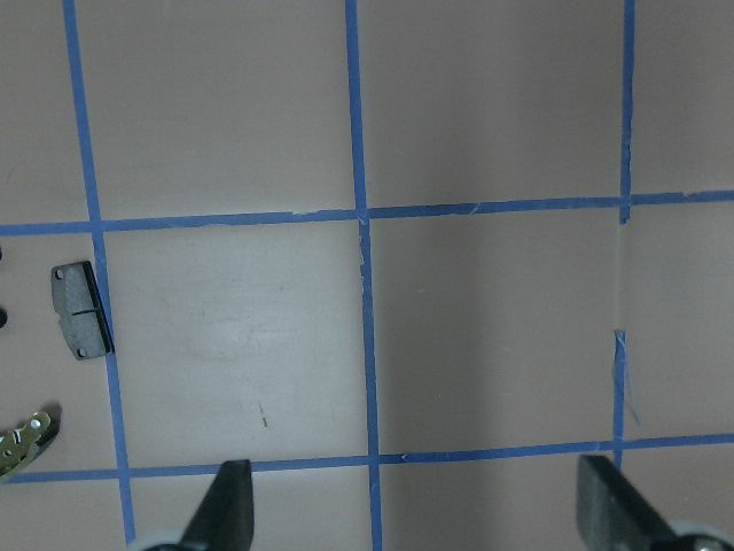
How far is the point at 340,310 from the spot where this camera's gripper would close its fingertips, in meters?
0.340

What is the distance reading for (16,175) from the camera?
470mm

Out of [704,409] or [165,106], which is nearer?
[165,106]

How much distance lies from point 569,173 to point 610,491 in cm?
40.7

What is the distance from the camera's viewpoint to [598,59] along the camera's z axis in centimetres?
47.2

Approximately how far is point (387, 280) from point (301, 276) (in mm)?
80

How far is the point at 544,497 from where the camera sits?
53.0 cm

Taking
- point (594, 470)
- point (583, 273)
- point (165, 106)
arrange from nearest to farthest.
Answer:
1. point (594, 470)
2. point (165, 106)
3. point (583, 273)

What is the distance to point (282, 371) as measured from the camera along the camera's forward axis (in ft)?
1.650

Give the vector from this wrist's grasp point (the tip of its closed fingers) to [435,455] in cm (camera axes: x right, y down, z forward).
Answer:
(5.0, 11.8, 35.9)

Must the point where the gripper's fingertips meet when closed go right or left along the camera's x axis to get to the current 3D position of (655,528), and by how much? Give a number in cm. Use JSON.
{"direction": "right", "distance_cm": 4.7}

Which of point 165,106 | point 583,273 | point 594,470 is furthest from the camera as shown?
point 583,273

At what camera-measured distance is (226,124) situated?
470 millimetres

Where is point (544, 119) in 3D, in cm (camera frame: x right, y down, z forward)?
(15.5, -13.9, 47.8)

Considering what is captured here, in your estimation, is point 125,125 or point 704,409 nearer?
point 125,125

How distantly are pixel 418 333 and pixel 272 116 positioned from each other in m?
0.238

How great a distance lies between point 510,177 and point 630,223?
4.77 inches

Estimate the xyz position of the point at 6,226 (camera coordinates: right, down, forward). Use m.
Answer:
(-0.330, -0.043, 0.476)

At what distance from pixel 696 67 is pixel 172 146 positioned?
1.558ft

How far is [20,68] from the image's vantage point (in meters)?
0.458

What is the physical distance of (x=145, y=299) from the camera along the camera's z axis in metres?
0.489

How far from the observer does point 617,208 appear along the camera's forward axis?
0.491 meters

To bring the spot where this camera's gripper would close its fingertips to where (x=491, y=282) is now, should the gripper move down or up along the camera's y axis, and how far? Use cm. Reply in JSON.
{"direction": "up", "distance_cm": 5.1}

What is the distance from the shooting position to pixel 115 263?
0.484 meters

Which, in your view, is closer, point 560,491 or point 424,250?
point 424,250

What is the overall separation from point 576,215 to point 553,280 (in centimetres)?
6.4

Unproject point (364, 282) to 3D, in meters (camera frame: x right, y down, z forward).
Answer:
(-0.007, 0.008, 0.494)
